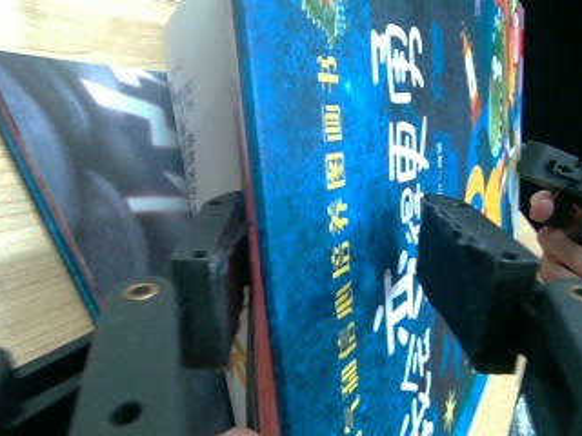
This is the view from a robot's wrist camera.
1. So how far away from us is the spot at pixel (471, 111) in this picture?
~207 millimeters.
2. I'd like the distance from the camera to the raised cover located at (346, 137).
~104 millimeters.
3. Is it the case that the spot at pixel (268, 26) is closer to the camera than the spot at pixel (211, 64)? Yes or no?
Yes.
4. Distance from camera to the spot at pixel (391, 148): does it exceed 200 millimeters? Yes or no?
No.
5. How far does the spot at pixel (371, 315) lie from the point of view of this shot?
~114 millimeters.
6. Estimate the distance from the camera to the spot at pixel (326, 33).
~97 millimeters.
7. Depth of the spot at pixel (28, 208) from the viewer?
~118 millimeters.
